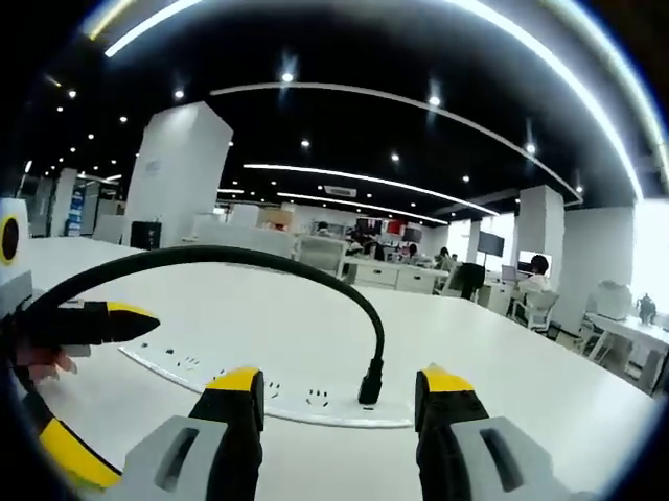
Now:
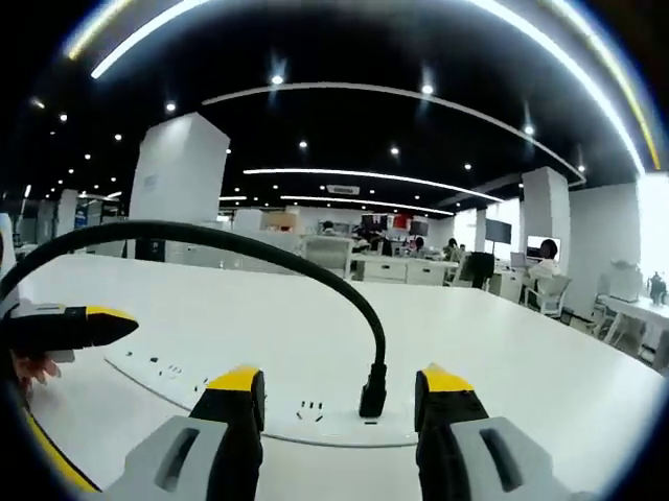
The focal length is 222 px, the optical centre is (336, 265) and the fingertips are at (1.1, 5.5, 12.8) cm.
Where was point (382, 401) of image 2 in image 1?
[378, 390]
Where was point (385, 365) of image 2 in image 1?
[382, 360]
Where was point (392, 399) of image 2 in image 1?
[389, 390]
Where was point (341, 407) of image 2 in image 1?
[343, 395]
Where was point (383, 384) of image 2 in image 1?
[379, 376]
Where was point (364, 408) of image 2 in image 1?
[363, 396]
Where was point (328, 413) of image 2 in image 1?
[332, 400]
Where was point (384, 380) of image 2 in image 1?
[380, 373]
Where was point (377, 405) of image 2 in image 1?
[374, 394]
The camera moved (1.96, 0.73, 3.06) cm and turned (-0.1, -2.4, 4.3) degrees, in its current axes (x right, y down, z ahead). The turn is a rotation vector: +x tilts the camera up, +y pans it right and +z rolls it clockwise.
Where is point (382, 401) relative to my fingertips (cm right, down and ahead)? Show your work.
In image 1: (378, 390)
Lens distortion: too large to triangulate
Depth by eye ≈ 13.6 cm
Right of the camera ≈ 3.3 cm
Down from the camera ≈ 9.8 cm
From the fingertips = (right, down, depth) - fingertips = (3.3, 9.8, 13.6) - (1.1, 5.5, 12.8) = (2.2, 4.3, 0.8) cm
Between the fingers? no
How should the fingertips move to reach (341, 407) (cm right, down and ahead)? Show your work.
In image 1: (343, 395)
Lens distortion: too large to triangulate
Depth by eye ≈ 15.2 cm
Right of the camera ≈ 0.4 cm
Down from the camera ≈ 11.4 cm
From the fingertips = (right, down, depth) - fingertips = (0.4, 11.4, 15.2) - (1.1, 5.5, 12.8) = (-0.7, 5.9, 2.4) cm
Between the fingers? no
